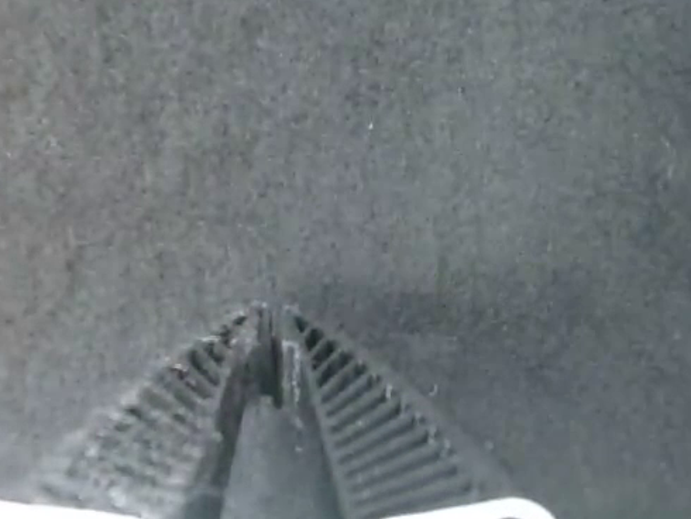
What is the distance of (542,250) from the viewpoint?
148mm

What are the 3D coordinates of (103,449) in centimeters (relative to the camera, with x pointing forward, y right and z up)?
(8.7, -3.3, -2.6)

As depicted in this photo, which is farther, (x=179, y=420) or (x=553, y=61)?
(x=553, y=61)

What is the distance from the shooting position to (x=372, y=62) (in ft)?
0.464

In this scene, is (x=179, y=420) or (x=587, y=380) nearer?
(x=179, y=420)

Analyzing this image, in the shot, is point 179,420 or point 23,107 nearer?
point 179,420

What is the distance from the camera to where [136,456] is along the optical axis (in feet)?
0.284

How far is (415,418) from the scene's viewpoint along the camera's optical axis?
9.6 cm

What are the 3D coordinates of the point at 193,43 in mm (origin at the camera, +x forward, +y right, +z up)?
(136, -33, 47)

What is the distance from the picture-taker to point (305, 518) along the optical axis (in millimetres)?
146

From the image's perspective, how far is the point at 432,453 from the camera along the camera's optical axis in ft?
0.296

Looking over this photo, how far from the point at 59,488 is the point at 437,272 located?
3.57 inches

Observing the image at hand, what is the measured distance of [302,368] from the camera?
0.108 metres

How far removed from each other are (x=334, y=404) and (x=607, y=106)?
96mm

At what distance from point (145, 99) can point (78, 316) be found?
5.0 cm

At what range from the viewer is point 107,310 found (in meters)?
0.138

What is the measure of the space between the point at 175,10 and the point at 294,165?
1.65 inches

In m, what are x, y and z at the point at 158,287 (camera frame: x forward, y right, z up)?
(0.139, -0.041, -0.006)

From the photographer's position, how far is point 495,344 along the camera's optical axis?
0.148m
